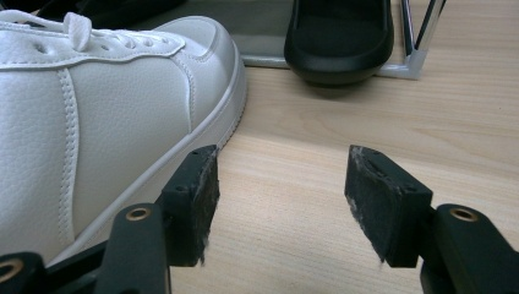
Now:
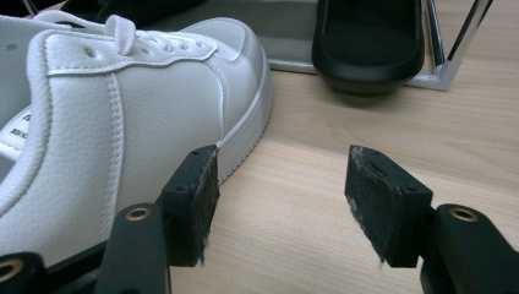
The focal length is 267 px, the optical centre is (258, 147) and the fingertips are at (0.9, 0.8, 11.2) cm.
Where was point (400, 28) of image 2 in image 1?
[371, 21]
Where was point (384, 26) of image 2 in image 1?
[356, 19]
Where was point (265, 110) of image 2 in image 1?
[237, 105]
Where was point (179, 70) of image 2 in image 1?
[141, 66]
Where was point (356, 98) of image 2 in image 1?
[329, 90]
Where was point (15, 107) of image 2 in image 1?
out of view
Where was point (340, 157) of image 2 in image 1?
[311, 147]
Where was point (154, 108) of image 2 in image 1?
[113, 102]
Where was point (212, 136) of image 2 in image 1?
[179, 130]
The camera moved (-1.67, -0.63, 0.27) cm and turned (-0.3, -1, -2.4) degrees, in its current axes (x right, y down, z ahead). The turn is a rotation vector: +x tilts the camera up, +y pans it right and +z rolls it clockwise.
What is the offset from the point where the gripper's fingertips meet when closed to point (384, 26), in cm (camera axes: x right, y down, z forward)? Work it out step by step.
In image 1: (356, 19)
Lens distortion: small, but there's too little parallax to triangulate reliably
Estimated depth ≈ 25.8 cm
Right of the camera ≈ 12.4 cm
Down from the camera ≈ -11.9 cm
From the fingertips = (right, down, depth) - fingertips = (12.4, -11.9, 25.8) - (0.9, 0.8, 11.2) = (11.5, -12.7, 14.6) cm
Would closing now pinch that exact spot? no
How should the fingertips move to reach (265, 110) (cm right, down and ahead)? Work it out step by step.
In image 1: (237, 105)
Lens distortion: small
Without the rotation = (237, 105) rotated by (0.3, 1, 2.4) degrees = (243, 103)
Disparity in x = 243 - 265 = -22 px
Pixels from centre = 243 - 258 = -15 px
Depth = (focal length · move right - pixels from centre · move ahead) / disparity = (267 · (-1.67) - (-15) · 0.27) / (-22) = (-445.89 - (-4.05)) / (-22) = -441.84 / (-22) = 20.1 cm
Right of the camera = (x - centre x) · depth / focal length = (265 - 258) · 20.1 / 267 = 0.5 cm
Down from the camera = (y - centre y) · depth / focal length = (110 - 147) · 20.1 / 267 = -2.8 cm
From the fingertips = (right, down, depth) - fingertips = (0.5, -2.8, 20.1) - (0.9, 0.8, 11.2) = (-0.4, -3.6, 8.9) cm
Would closing now pinch that exact spot? no
